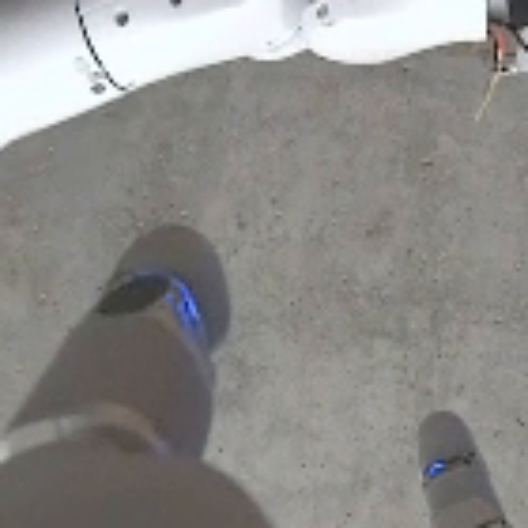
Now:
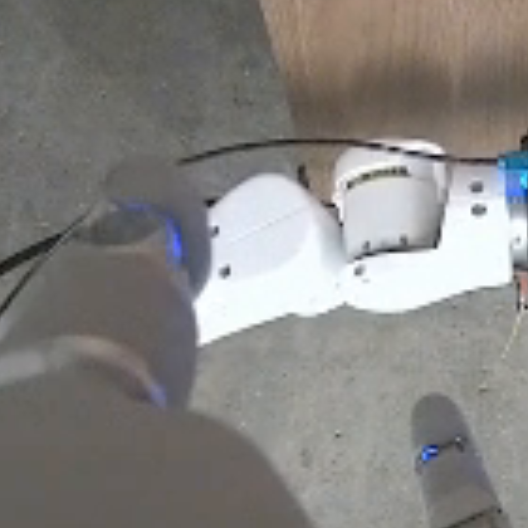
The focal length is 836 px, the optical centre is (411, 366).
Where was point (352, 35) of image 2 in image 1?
out of view
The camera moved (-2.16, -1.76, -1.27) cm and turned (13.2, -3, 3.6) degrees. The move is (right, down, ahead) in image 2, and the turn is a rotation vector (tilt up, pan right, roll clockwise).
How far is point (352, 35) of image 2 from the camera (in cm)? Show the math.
Match in image 1: out of view, so can't triangulate
Estimated depth ≈ 50.0 cm
